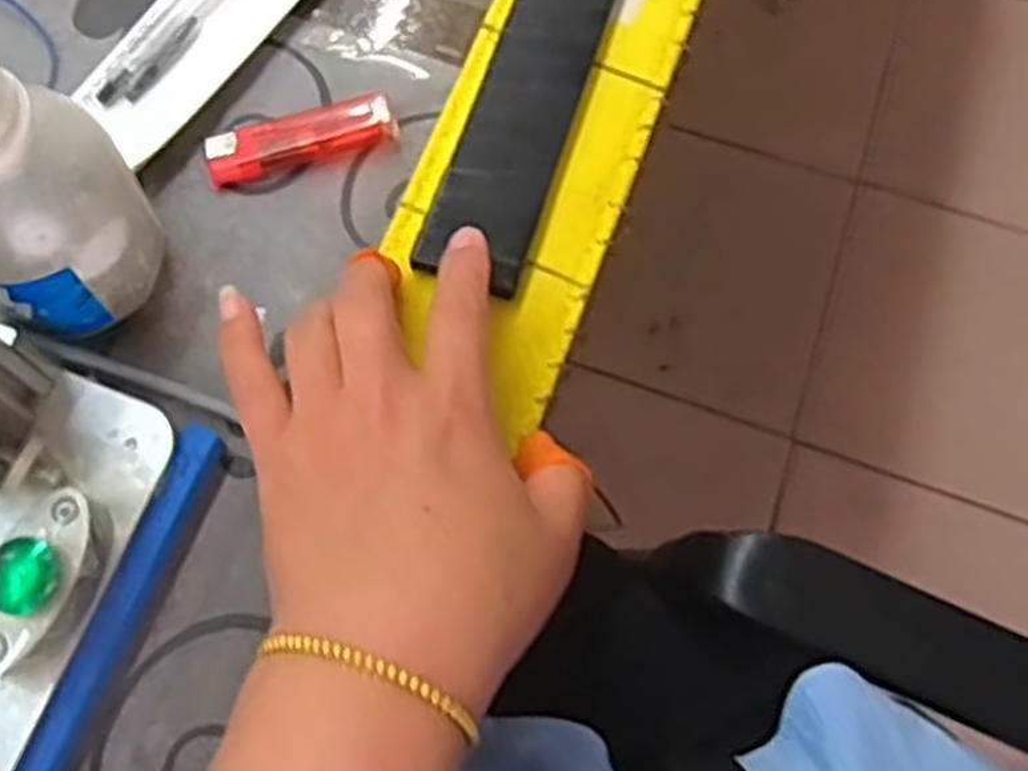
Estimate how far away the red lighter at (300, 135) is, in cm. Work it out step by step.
Endpoints: (205, 164), (395, 118)
Actual span ~ 8.1 cm
Span in pixels = sqrt((395 - 205)**2 + (164 - 118)**2) = 195 px
Focal length ~ 1050 px
Depth = focal length * actual span / span in pixels = 1050 * 8.1 / 195 = 43.6 cm
